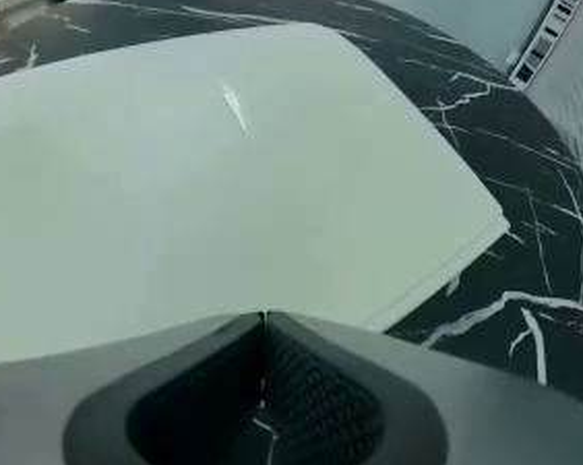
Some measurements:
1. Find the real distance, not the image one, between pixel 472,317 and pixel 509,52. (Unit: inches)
80.6 inches
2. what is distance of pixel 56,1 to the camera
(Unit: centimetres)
158.9 centimetres
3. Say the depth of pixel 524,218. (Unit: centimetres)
26.1 centimetres
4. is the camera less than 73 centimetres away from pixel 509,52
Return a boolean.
False
